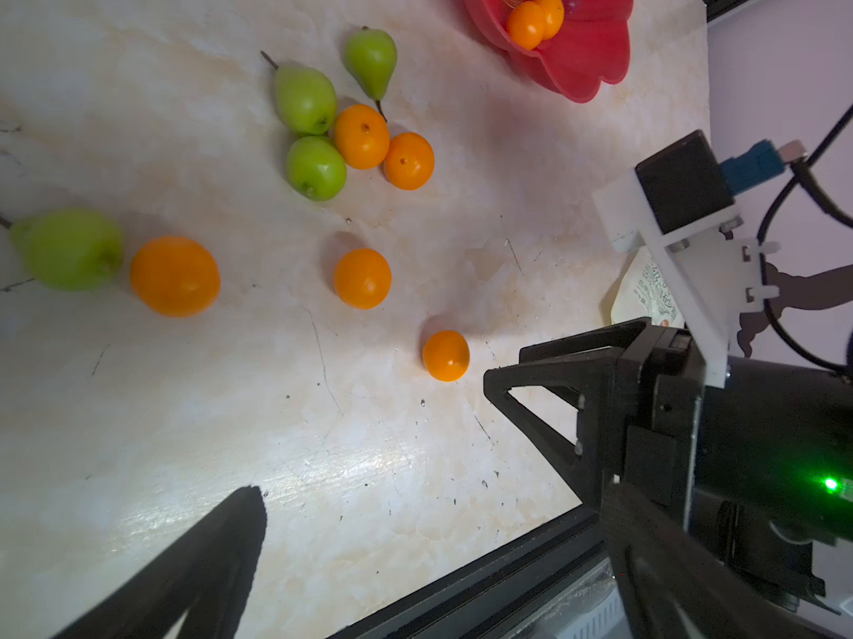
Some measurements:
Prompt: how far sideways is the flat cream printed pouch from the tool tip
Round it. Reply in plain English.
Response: 10 in right, approximately.

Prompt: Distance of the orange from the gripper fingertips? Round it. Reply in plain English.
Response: approx 6 in

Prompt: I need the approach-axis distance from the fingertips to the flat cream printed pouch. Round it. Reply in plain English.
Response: Approximately 13 in.

